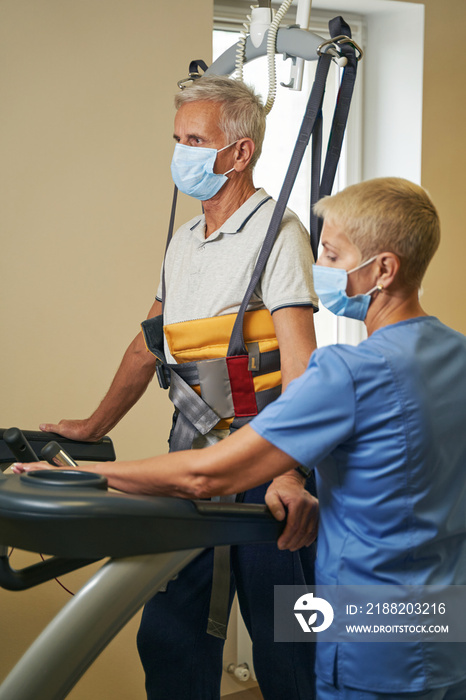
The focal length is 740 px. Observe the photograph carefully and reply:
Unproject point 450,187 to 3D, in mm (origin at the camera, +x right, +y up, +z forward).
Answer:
(894, 668, 3055)

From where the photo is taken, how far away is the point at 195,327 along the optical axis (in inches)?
62.4

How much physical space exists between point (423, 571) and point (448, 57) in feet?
8.24

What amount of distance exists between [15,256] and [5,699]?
5.19 feet

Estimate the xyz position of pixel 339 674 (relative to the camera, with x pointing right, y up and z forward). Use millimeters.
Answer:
(160, -488, 1118)

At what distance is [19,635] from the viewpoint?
7.85 feet

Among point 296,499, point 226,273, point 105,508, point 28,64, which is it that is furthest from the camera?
point 28,64

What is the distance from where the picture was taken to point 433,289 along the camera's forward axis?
3.09 metres

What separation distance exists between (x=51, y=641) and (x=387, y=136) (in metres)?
2.63

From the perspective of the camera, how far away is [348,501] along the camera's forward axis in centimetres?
112

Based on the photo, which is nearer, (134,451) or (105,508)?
(105,508)

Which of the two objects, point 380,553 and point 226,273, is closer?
point 380,553

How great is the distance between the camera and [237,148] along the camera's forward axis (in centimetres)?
165

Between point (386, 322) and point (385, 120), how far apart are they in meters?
2.22

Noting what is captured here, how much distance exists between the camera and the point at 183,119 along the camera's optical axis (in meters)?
1.65

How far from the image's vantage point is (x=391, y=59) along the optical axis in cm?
308

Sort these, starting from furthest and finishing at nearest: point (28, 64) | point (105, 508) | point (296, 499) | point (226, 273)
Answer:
point (28, 64) > point (226, 273) > point (296, 499) > point (105, 508)

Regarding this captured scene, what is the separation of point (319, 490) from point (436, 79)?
234cm

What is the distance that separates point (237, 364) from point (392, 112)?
1985 millimetres

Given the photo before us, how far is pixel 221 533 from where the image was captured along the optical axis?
110cm

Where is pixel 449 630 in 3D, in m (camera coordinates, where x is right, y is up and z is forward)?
(0.32, -0.42, 1.11)

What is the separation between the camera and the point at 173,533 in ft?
3.45

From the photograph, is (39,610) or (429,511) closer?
(429,511)
